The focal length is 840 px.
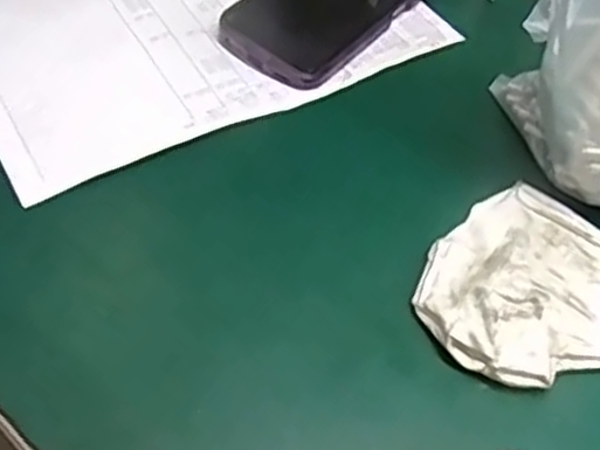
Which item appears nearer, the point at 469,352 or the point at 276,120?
the point at 469,352

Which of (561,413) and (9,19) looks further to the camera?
(9,19)

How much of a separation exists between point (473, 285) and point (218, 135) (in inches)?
6.92

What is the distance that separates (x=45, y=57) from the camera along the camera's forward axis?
0.510m

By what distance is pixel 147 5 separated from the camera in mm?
555

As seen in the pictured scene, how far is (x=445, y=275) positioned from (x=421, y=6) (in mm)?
242

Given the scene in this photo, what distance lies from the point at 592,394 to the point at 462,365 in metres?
0.062

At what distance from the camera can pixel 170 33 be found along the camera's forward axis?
21.42 inches

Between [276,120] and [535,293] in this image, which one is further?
[276,120]

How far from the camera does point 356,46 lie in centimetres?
54.4

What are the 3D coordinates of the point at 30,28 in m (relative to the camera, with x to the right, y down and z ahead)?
(-0.164, -0.121, 0.526)

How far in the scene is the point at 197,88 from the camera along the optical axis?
0.508 metres

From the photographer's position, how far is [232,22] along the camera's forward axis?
1.776 ft

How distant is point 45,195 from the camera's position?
1.531 feet

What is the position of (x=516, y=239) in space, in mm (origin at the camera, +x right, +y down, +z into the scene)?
(112, 7, 426)

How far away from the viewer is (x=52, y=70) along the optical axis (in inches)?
19.88

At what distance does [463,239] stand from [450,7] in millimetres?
217

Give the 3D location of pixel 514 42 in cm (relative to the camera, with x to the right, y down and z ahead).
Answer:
(14.4, -12.3, 55.0)

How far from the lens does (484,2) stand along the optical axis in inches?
22.95

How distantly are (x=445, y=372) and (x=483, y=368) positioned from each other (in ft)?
0.063

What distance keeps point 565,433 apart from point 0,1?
43.2cm
